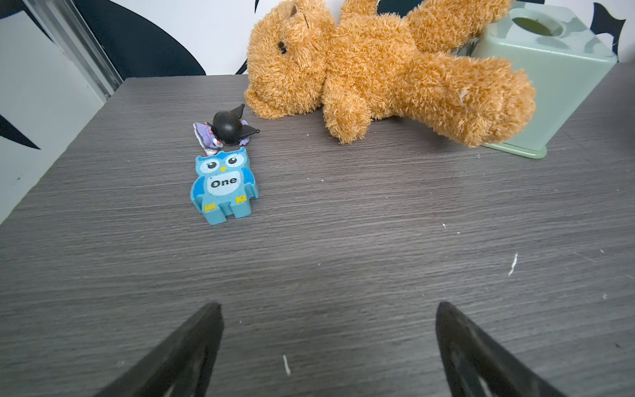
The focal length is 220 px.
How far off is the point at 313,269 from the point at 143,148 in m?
0.23

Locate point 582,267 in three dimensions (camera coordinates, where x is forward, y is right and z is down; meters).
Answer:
(0.180, 0.211, 0.059)

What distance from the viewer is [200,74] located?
1.258 feet

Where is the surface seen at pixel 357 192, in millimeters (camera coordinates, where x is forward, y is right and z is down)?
(223, 34, 1)

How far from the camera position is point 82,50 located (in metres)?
0.33

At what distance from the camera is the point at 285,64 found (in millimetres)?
238

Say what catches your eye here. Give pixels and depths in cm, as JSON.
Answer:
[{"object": "small black figurine", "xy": [229, 129], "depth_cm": 23.4}, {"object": "blue owl toy", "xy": [224, 186], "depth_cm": 19.0}]

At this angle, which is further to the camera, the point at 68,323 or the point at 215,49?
the point at 215,49

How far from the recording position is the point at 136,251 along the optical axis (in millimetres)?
177

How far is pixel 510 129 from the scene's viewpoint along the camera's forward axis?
0.599ft

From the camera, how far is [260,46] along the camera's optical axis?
0.25m

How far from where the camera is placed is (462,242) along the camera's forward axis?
0.19m

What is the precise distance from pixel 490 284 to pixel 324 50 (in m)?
0.26

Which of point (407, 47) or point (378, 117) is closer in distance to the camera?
point (407, 47)

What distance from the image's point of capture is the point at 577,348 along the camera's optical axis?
0.15 meters

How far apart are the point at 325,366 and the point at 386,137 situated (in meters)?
0.23

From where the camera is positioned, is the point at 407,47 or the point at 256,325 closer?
the point at 256,325

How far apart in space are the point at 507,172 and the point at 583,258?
3.77 inches
